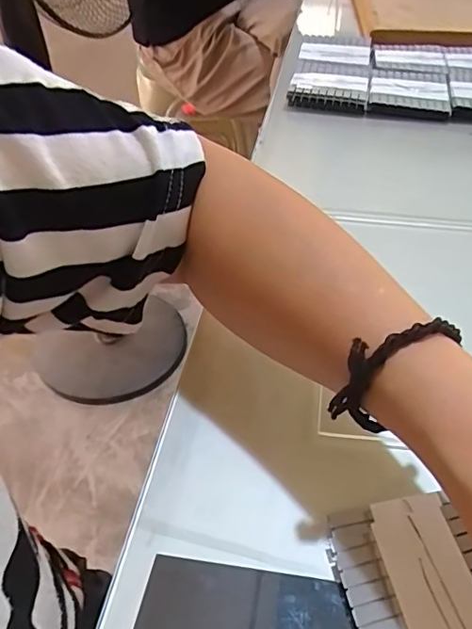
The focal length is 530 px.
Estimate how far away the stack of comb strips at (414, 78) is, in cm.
58.1
